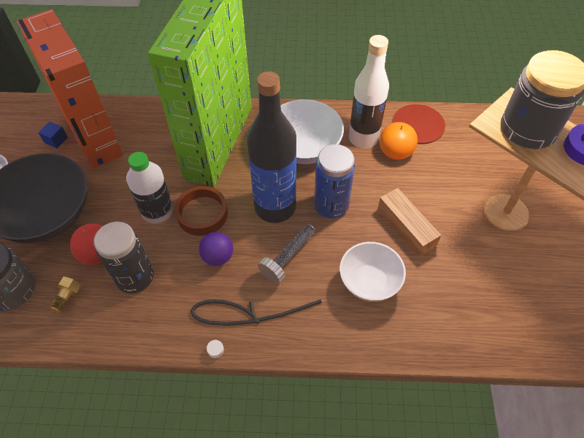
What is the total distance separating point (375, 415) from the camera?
1584mm

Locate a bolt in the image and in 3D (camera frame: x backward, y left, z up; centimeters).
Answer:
(284,256), at (-89.2, 1.3, -6.2)

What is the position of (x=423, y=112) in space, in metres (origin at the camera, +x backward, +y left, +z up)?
(-1.106, -0.268, 0.218)

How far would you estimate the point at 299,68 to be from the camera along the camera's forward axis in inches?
94.06

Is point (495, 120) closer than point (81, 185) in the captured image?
Yes

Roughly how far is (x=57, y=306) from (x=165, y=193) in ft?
0.814

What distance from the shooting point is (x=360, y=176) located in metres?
1.022

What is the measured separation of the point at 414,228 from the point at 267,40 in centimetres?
181.2

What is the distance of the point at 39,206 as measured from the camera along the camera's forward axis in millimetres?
982

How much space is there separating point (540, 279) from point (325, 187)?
38.8 cm

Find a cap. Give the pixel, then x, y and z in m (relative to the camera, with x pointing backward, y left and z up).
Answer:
(214, 349), at (-0.828, 0.117, -0.198)

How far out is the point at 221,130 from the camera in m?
0.970

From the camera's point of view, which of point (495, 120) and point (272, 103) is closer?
point (272, 103)

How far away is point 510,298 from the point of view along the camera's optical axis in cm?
88.4

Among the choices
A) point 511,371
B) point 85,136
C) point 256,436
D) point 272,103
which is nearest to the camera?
point 272,103

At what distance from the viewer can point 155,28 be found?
254.0 centimetres

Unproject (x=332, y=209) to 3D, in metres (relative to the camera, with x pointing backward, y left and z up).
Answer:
(-0.941, -0.070, 0.016)

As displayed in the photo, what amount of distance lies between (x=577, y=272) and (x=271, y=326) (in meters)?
0.519

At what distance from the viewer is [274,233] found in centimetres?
95.4
